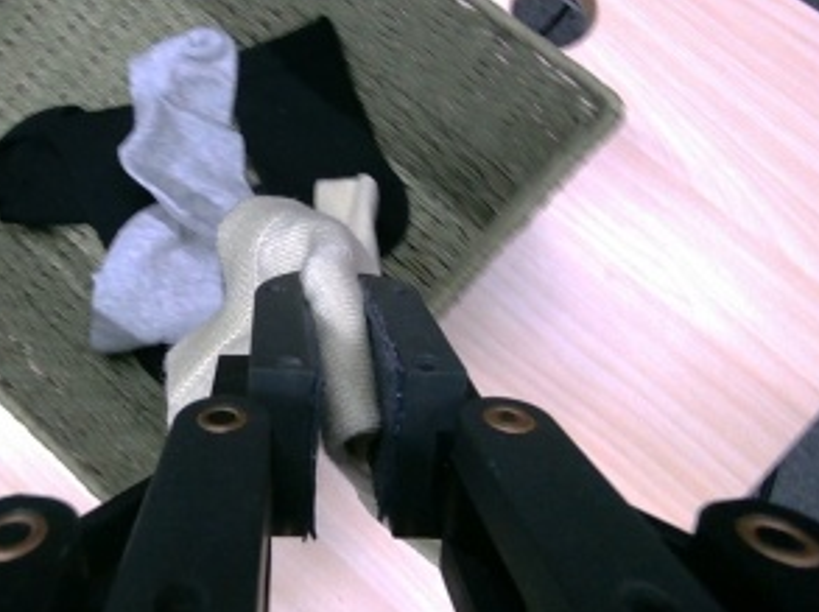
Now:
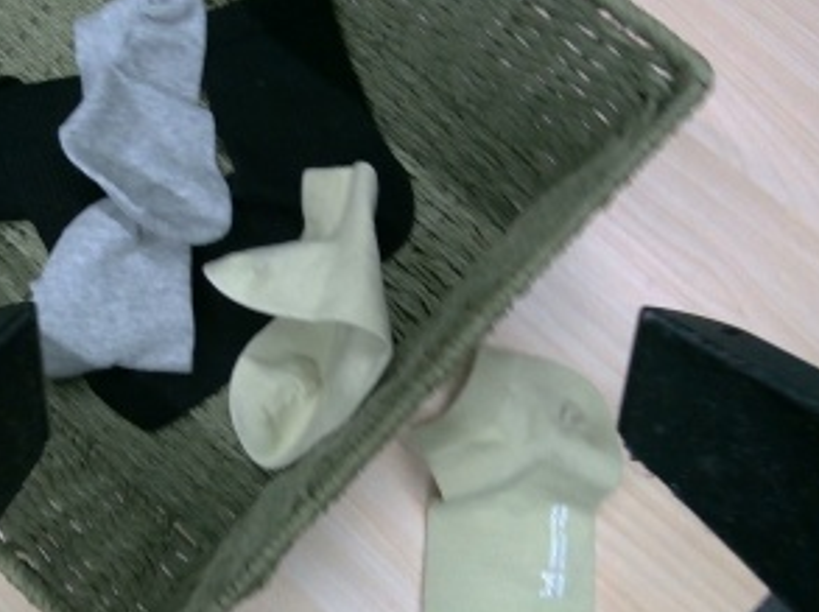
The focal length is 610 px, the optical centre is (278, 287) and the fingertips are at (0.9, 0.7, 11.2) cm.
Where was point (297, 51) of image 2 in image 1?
[312, 84]
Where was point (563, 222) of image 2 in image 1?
[511, 217]
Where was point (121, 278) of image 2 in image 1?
[167, 269]
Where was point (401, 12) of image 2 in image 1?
[396, 53]
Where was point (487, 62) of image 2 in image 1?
[466, 94]
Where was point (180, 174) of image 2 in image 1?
[215, 185]
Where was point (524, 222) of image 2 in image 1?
[496, 222]
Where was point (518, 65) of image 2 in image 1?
[488, 97]
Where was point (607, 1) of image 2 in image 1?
[544, 51]
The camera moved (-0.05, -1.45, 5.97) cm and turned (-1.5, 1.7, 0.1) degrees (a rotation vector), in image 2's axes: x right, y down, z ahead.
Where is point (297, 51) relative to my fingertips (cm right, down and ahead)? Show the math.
Match in image 1: (312, 84)
Lens distortion: small
Corrected for the turn = (312, 84) rotated by (1.5, -1.7, -0.1) degrees = (294, 66)
Disparity in y = 66 - 51 = 15 px
Pixels from centre = 66 - 287 = -221 px
Depth = (focal length · move down - pixels from centre · move ahead) / disparity = (610 · (-1.45) - (-221) · 5.97) / 15 = (-884.5 - (-1319.37)) / 15 = 434.87 / 15 = 29.0 cm
Right of the camera = (x - centre x) · depth / focal length = (297 - 278) · 29.0 / 610 = 0.9 cm
Down from the camera = (y - centre y) · depth / focal length = (51 - 287) · 29.0 / 610 = -11.2 cm
Offset = (right, down, depth) - fingertips = (0.9, -11.2, 29.0) - (0.9, 0.7, 11.2) = (0.0, -11.9, 17.8) cm
If I closed now, would that point be between the fingertips? no
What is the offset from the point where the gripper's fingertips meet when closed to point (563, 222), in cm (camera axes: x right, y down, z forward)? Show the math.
Match in image 1: (511, 217)
Lens distortion: small
Corrected for the turn = (511, 217) rotated by (1.5, -1.7, -0.1) degrees = (491, 201)
Disparity in x = 491 - 563 = -72 px
Pixels from centre = 491 - 278 = 213 px
Depth = (focal length · move right - pixels from centre · move ahead) / disparity = (610 · (-0.05) - 213 · 5.97) / (-72) = (-30.5 - 1271.61) / (-72) = -1302.11 / (-72) = 18.1 cm
Right of the camera = (x - centre x) · depth / focal length = (563 - 278) · 18.1 / 610 = 8.5 cm
Down from the camera = (y - centre y) · depth / focal length = (222 - 287) · 18.1 / 610 = -1.9 cm
Offset = (right, down, depth) - fingertips = (8.5, -1.9, 18.1) - (0.9, 0.7, 11.2) = (7.6, -2.6, 6.9) cm
If I closed now, would that point be between the fingertips? no
